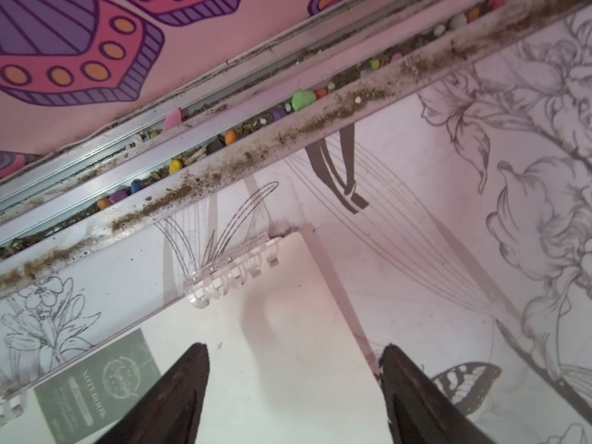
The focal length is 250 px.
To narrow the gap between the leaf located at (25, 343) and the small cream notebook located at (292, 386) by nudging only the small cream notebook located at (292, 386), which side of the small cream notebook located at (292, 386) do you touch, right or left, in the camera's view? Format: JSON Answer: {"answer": "right"}
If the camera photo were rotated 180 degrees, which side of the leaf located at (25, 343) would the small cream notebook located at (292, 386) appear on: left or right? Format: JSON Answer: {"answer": "left"}
